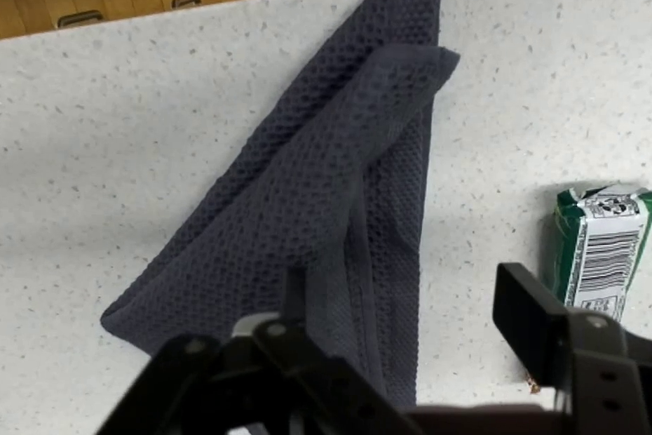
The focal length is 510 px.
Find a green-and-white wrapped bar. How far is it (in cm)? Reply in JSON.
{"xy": [608, 251], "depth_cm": 24.6}
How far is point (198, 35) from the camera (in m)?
0.229
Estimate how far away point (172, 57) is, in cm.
23.3
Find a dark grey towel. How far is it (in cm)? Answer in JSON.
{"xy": [304, 187], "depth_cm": 21.7}
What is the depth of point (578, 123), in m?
0.243
